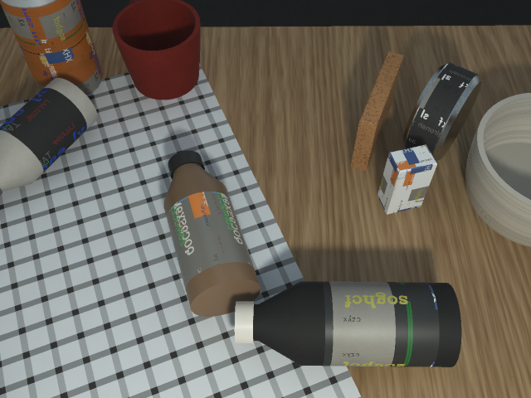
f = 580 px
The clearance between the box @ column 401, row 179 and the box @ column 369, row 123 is 2.8 centimetres.
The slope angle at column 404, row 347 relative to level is 55°.
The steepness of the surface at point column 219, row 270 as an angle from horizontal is 1°.
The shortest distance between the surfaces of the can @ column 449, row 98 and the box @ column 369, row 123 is 2.3 centimetres.
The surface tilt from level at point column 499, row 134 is 79°.
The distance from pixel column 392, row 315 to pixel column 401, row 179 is 12.4 centimetres.
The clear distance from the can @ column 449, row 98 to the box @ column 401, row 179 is 1.6 centimetres.
